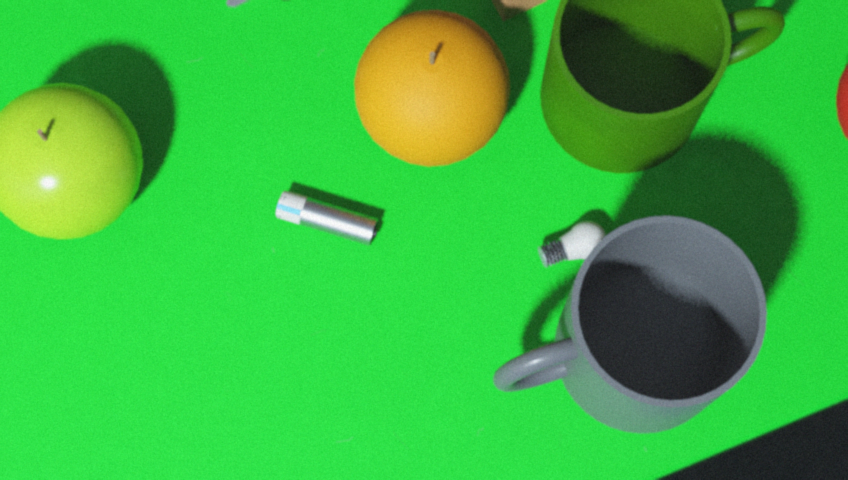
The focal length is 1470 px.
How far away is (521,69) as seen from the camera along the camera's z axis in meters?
0.769

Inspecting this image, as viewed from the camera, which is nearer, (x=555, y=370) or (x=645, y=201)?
(x=555, y=370)

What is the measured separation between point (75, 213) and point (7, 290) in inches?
2.90

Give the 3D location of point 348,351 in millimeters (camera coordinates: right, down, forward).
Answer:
(-38, 55, 731)

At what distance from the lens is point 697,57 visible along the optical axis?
74.3cm

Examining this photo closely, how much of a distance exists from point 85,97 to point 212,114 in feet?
0.262

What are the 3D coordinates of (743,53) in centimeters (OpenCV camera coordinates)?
(16.1, -9.4, 74.1)

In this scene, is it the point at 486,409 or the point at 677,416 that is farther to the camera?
the point at 486,409

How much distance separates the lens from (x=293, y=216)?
0.737 metres

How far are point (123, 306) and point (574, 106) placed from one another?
0.245 metres

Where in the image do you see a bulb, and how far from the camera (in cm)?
(572, 244), 72.8 cm

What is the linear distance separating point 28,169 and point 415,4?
22.2cm

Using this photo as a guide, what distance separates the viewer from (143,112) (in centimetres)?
76.3

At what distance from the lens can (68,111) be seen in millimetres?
692

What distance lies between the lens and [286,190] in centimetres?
75.2

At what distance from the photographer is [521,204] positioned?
2.461ft

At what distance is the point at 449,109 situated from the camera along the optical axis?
27.34 inches
